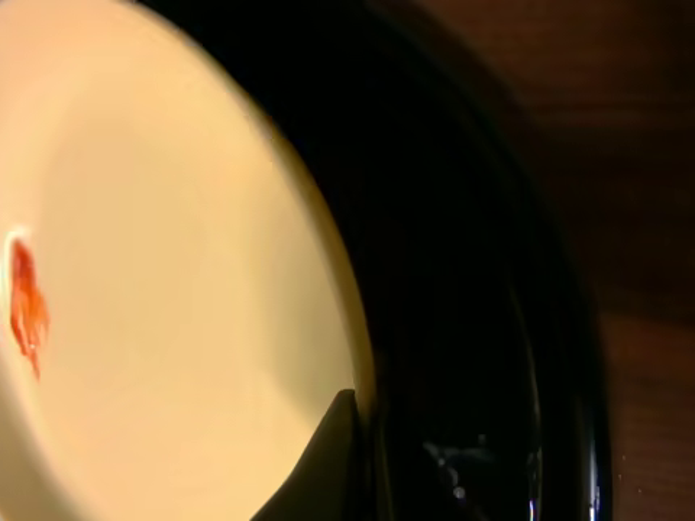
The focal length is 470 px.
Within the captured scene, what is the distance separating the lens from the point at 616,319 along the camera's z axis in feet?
0.468

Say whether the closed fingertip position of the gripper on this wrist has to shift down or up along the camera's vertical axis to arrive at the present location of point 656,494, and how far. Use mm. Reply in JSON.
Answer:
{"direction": "down", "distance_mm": 36}

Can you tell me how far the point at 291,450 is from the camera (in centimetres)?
12.5

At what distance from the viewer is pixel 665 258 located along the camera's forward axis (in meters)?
0.139

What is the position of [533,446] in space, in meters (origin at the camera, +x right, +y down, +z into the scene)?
(0.057, 0.057, 0.142)

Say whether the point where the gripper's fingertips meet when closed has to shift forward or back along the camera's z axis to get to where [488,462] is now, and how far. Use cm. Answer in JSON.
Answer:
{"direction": "forward", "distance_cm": 5.1}

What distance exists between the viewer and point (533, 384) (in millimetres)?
143

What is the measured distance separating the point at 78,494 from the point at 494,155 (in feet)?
0.586

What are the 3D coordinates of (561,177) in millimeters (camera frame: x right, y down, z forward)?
(68, -27, 148)

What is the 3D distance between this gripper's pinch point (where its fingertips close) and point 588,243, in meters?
0.098

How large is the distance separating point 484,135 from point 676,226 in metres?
0.064

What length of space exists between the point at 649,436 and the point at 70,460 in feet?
0.619

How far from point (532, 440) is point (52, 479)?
0.160 meters

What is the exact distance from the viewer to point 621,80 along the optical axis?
0.144 m

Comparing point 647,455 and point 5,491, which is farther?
point 5,491

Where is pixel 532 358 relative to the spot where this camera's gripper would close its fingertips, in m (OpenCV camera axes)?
(0.055, -0.004, 0.048)

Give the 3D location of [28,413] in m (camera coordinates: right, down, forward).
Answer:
(-0.111, 0.053, 0.165)

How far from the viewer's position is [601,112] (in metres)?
0.145

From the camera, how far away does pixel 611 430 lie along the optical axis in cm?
14.2

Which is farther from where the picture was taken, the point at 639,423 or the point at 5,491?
the point at 5,491

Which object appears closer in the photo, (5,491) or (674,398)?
(674,398)

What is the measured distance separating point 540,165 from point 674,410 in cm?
8.5

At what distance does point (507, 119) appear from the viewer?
0.502 ft

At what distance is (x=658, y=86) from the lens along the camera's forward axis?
14.1 centimetres

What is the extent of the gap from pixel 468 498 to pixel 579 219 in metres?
0.095
